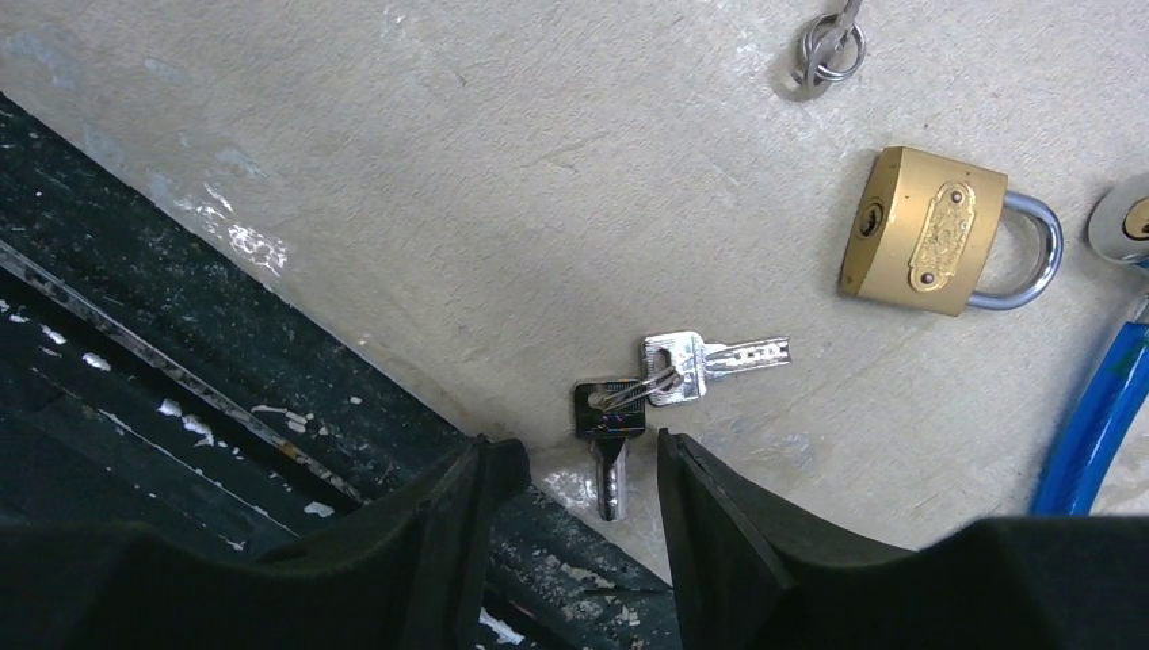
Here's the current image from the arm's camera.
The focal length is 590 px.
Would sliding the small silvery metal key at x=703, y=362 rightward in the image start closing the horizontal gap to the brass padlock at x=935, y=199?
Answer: Yes
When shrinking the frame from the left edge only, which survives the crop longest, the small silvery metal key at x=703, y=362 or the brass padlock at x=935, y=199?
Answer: The brass padlock
